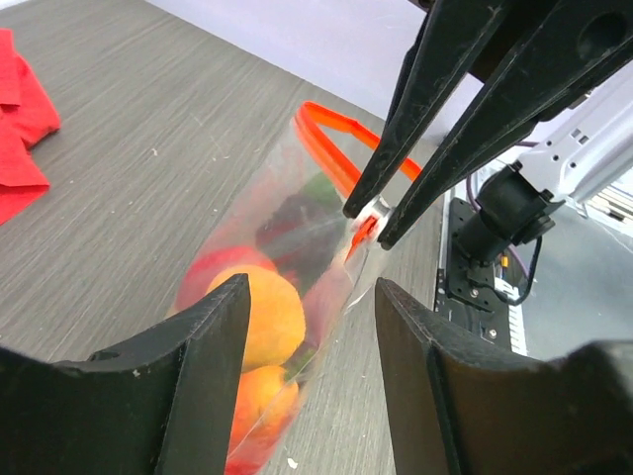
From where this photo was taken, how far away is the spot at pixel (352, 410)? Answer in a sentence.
The spot at pixel (352, 410) is at a depth of 0.367 meters.

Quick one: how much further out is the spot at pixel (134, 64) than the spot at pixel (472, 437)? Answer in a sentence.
Seen from the camera, the spot at pixel (134, 64) lies further off than the spot at pixel (472, 437) by about 0.506 meters.

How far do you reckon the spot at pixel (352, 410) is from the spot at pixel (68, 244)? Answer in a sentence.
The straight-line distance between the spot at pixel (352, 410) and the spot at pixel (68, 244) is 0.315 meters.

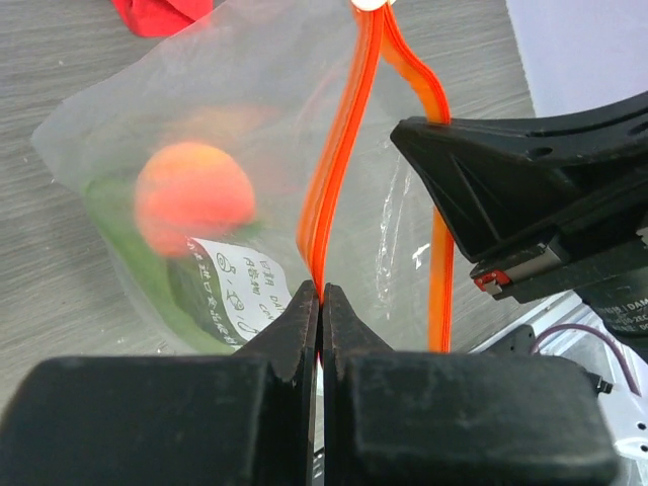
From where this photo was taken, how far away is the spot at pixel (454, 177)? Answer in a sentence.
The spot at pixel (454, 177) is at a depth of 0.193 meters.

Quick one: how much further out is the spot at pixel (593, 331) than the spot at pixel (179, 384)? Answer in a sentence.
Seen from the camera, the spot at pixel (593, 331) lies further off than the spot at pixel (179, 384) by about 0.591 meters.

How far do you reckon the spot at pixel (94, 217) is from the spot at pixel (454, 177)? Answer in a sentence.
The straight-line distance between the spot at pixel (94, 217) and the spot at pixel (454, 177) is 0.302 meters.

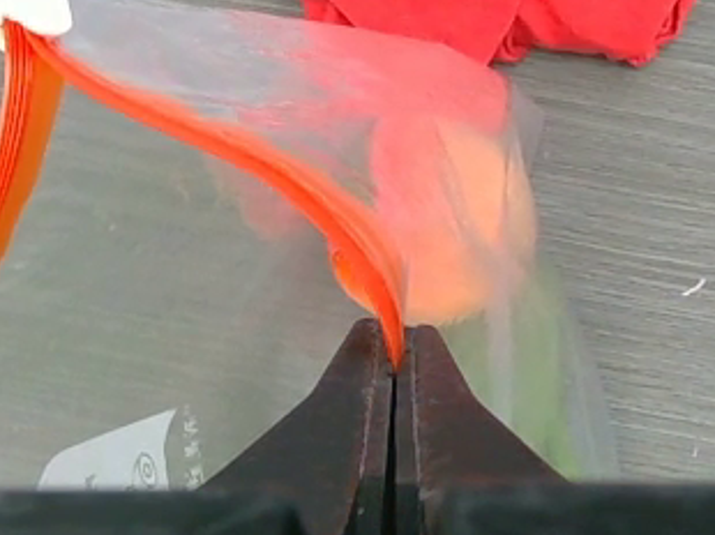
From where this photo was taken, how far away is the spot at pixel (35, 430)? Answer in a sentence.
The spot at pixel (35, 430) is at a depth of 0.383 meters.

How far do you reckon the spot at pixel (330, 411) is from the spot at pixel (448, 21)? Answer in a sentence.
The straight-line distance between the spot at pixel (330, 411) and the spot at pixel (448, 21) is 0.301 meters.

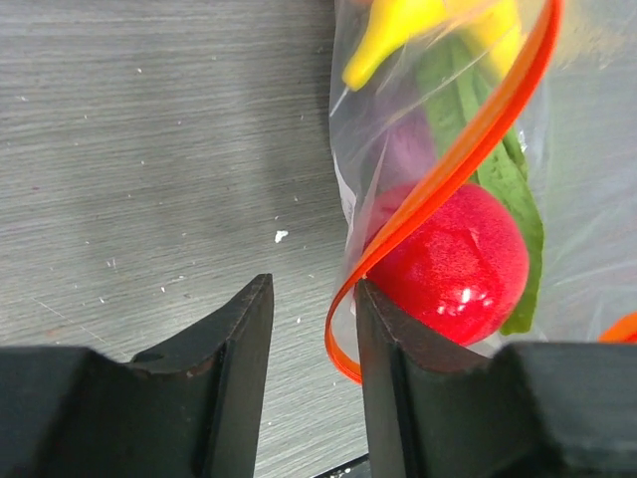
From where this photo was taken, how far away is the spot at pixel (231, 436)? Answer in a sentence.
The spot at pixel (231, 436) is at a depth of 0.079 meters.

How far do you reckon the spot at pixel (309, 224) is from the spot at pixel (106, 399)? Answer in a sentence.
The straight-line distance between the spot at pixel (309, 224) and the spot at pixel (106, 399) is 0.239 meters.

